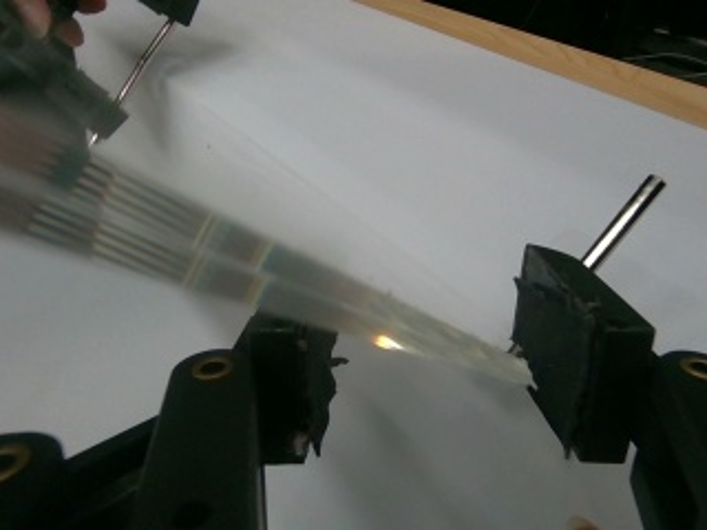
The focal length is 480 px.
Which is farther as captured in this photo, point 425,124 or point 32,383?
point 425,124

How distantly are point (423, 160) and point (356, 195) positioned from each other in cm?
4.3

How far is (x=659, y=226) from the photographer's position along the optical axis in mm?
196

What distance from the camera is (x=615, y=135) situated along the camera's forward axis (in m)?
0.245

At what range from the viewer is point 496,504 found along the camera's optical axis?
0.128m

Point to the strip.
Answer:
(246, 259)

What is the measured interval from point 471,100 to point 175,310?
0.672 ft

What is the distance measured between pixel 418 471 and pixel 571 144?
0.616 ft

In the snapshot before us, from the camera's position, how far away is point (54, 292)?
19.9 centimetres

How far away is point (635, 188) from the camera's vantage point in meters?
0.215

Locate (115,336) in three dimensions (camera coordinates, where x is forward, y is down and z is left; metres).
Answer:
(0.180, 0.026, 0.086)

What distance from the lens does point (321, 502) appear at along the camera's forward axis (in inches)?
5.23

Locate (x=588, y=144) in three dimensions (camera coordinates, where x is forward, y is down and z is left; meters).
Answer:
(0.242, -0.063, -0.122)

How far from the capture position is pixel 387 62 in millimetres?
330

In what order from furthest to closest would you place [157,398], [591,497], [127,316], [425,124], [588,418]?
[425,124], [127,316], [157,398], [591,497], [588,418]

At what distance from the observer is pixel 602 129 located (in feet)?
0.823

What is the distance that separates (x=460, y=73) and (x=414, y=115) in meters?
0.062
